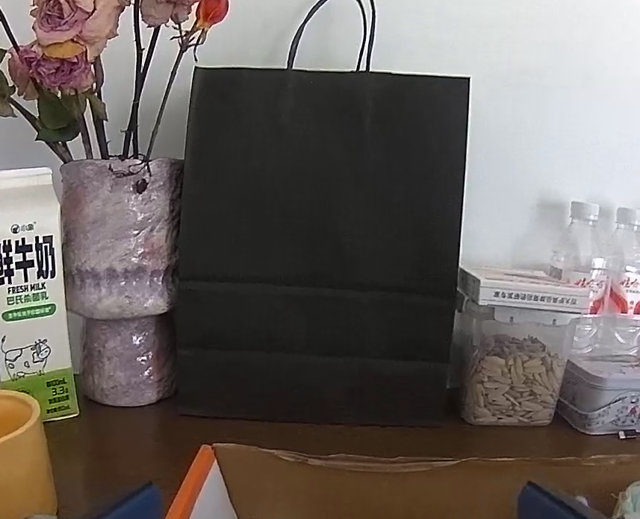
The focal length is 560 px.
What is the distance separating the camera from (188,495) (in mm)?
243

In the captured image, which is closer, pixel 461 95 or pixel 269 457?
pixel 269 457

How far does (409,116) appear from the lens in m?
0.479

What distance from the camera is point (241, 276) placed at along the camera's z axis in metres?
0.498

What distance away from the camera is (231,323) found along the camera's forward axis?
501 millimetres

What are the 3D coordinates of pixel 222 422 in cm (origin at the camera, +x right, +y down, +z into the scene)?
(-9.1, 14.9, 49.4)

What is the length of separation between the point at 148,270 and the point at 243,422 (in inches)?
6.55

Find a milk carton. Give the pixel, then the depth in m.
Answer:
(28, 298), 0.443 m

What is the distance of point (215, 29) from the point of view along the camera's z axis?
571 mm

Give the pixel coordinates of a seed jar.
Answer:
(513, 365)

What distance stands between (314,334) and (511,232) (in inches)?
10.29

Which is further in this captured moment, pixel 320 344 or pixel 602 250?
pixel 602 250

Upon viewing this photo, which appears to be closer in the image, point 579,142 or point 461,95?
point 461,95

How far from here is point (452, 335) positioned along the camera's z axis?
0.493m

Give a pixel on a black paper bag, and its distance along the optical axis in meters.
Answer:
(322, 246), 0.493 meters

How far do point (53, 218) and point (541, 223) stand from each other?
0.504 m

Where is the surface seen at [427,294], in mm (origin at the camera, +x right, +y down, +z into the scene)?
(96, 31, 490)

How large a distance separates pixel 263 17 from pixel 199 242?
0.266 m

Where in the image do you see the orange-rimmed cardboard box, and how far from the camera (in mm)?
(457, 464), 293 mm

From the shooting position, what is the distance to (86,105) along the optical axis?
1.513 ft

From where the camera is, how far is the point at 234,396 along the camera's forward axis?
19.90 inches
